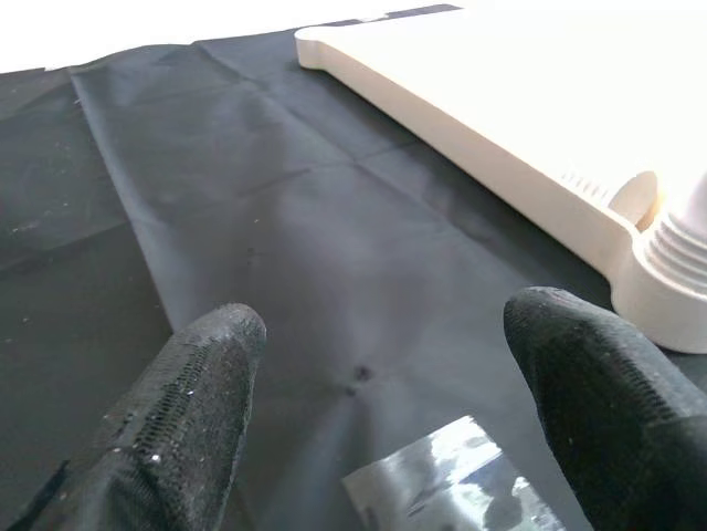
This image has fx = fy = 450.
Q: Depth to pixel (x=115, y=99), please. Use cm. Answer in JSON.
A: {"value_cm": 41.1}
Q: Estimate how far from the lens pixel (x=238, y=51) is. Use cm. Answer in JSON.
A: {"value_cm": 52.9}
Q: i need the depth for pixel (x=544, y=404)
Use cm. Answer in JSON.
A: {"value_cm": 8.4}
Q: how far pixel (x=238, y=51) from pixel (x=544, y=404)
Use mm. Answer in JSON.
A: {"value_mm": 556}
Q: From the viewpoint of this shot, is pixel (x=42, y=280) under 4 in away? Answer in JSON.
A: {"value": false}
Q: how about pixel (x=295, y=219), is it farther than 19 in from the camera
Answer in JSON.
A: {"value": false}
